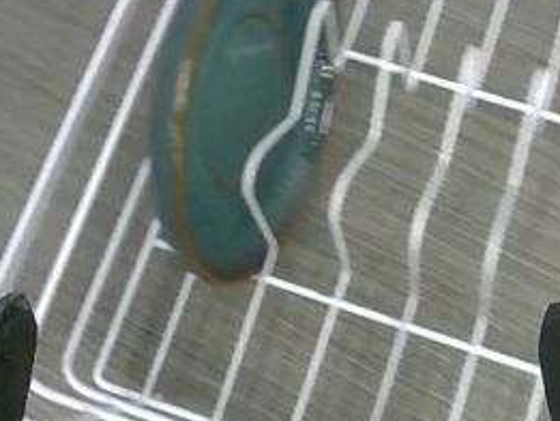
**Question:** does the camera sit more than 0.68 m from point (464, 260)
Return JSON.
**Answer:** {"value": false}

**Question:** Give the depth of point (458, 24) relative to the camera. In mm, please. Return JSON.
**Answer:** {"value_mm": 402}

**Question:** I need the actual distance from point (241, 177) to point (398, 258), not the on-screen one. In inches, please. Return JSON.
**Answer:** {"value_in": 3.6}

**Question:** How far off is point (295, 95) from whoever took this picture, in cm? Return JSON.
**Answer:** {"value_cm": 34.1}

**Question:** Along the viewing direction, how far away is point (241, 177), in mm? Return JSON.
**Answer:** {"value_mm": 319}

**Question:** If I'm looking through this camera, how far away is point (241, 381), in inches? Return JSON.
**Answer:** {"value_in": 14.0}

